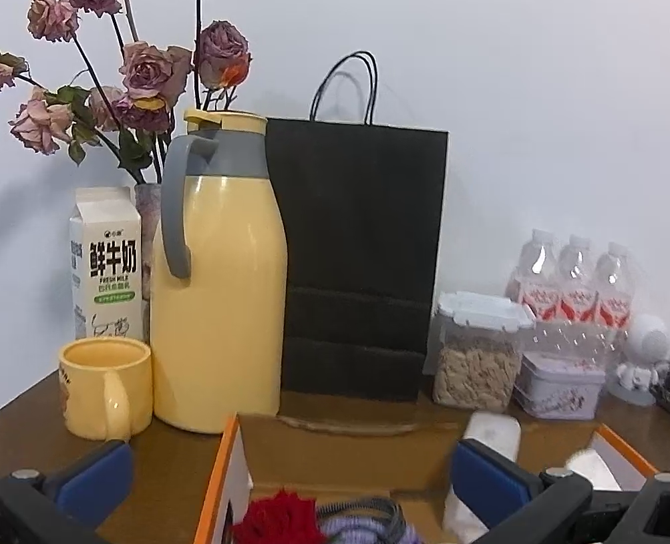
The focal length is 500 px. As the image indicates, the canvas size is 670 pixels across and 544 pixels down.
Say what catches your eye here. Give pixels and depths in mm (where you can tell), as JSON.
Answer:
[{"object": "dark cable", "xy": [361, 532]}, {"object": "yellow thermos jug", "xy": [217, 282], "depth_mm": 445}]

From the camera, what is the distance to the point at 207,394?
45.9 centimetres

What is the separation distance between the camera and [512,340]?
0.561 meters

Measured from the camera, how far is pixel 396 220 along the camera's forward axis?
1.874 feet

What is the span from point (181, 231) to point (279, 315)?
14.5 cm

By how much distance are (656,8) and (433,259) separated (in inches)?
23.39

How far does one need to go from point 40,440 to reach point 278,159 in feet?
1.333

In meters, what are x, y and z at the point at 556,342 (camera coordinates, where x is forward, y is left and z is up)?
(0.641, -0.309, -0.091)

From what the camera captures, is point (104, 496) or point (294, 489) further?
point (294, 489)

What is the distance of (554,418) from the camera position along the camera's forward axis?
0.570 m

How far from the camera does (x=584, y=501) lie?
0.081 meters

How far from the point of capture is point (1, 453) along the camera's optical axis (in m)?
0.359

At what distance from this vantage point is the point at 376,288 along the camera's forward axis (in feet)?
1.915

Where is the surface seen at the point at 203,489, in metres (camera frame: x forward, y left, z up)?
(0.369, 0.106, -0.177)

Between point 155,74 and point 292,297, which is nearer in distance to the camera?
point 155,74

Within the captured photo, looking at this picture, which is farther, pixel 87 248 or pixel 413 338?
pixel 413 338

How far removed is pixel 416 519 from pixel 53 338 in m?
0.657

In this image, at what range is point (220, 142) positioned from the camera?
1.464ft
